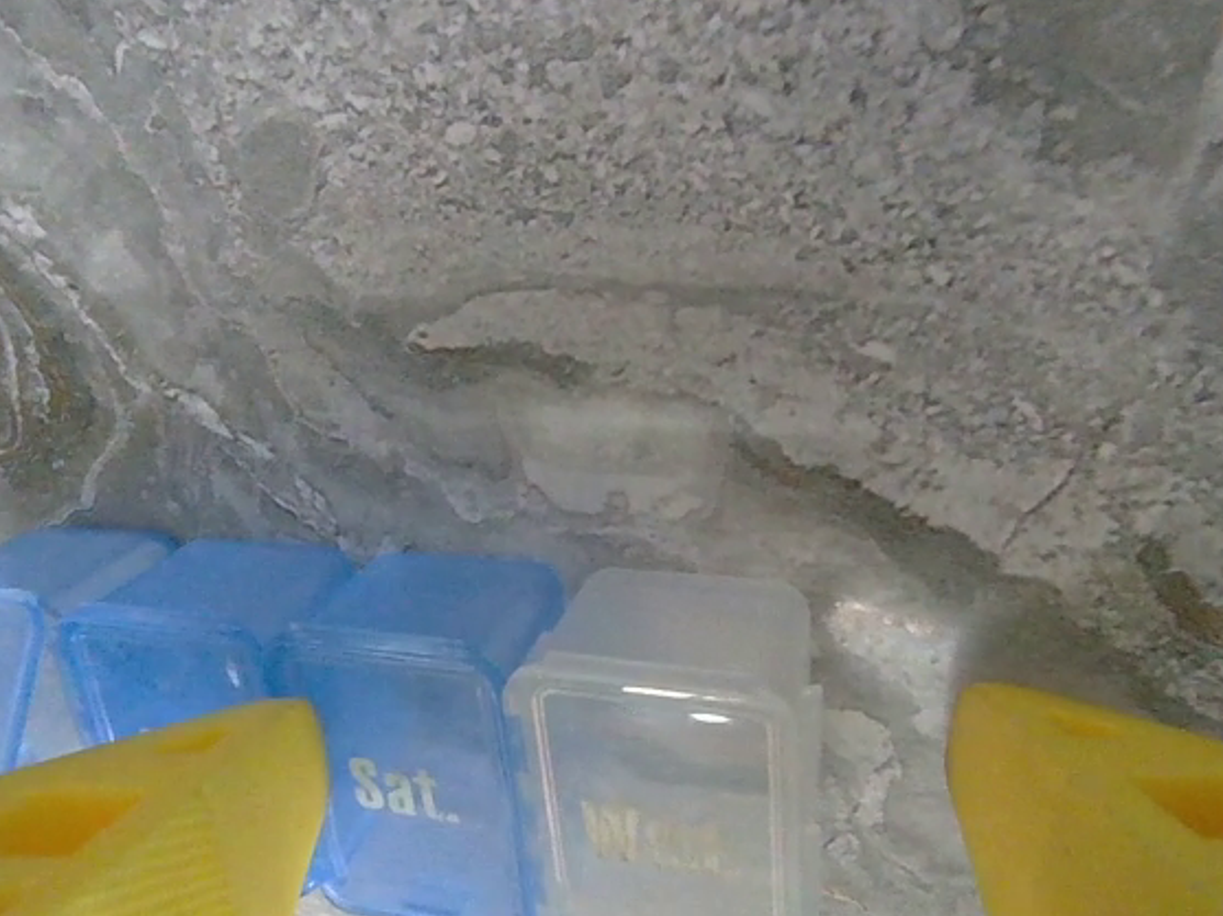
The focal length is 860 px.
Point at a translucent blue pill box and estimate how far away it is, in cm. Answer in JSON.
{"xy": [163, 653], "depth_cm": 9.6}
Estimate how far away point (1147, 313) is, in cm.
7.7
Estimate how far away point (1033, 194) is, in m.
0.08
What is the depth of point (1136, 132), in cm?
7.3
